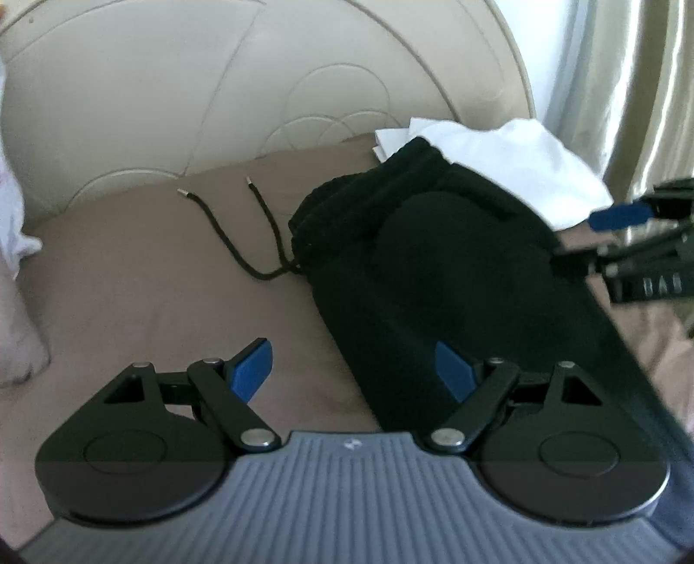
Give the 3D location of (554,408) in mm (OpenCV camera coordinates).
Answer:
(52, 30, 67)

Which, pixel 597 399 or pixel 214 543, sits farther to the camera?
pixel 597 399

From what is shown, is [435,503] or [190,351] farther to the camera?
[190,351]

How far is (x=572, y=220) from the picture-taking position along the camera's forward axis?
13.40 inches

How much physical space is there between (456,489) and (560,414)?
0.036 metres

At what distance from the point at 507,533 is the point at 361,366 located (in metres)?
0.193

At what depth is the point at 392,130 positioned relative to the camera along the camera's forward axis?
0.440 metres

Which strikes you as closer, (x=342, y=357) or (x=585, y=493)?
(x=585, y=493)

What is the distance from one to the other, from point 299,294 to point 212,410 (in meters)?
0.208

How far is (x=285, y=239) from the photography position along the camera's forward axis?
323 mm

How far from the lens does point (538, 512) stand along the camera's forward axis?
4.0cm

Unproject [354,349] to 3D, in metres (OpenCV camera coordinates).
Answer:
(0.002, 0.043, 0.235)

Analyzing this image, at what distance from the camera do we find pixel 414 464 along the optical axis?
0.057 metres

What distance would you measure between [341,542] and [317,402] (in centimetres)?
18.6

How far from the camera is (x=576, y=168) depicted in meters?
0.385

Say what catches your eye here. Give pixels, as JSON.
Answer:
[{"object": "headboard", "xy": [217, 87]}, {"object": "black trousers", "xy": [412, 260]}, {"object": "bed", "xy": [130, 269]}]

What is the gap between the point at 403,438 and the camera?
0.065 m

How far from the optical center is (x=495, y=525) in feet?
0.130
